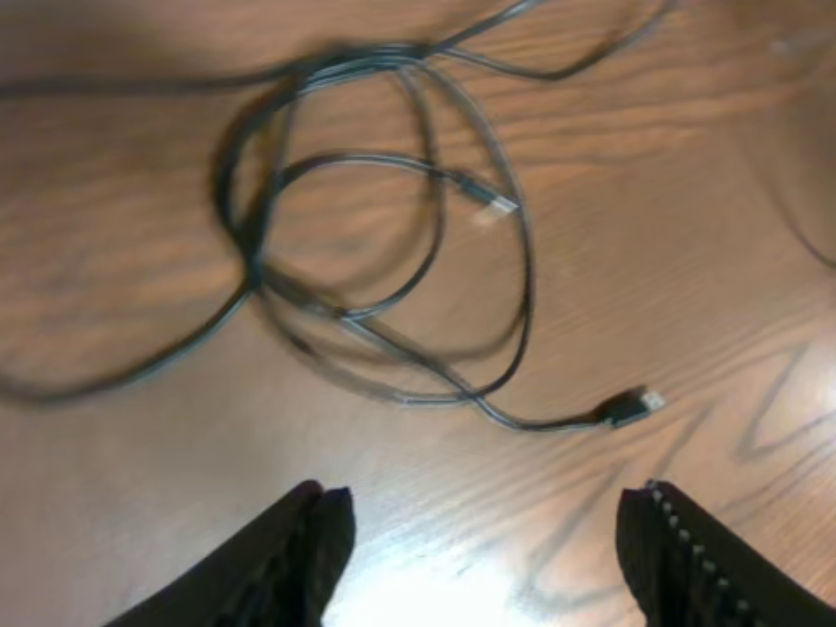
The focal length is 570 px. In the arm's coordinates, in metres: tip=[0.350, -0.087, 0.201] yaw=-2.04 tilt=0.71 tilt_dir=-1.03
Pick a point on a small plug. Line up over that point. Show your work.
Small plug: at (636, 403)
Where the gripper would land: (311, 428)
Gap right in the image ≈ 0.200 m
Gap up in the image ≈ 0.013 m
Image right, in the arm's axes = (cos(yaw), sin(yaw)) = (cos(-2.04), sin(-2.04)) = (-0.452, -0.892)
Image up, in the arm's axes = (-sin(yaw), cos(yaw)) = (0.892, -0.452)
Move = gap right × image right + gap up × image up = 0.200 × (-0.452, -0.892) + 0.013 × (0.892, -0.452) = (-0.079, -0.184) m
Target = tip + move = (0.350, -0.087) + (-0.079, -0.184) = (0.271, -0.271) m
Distance to move = √((-0.079)² + (-0.184)²) = 0.200 m
Already lined up (within 0.02 m)? 0.200 ≥ 0.02, so no
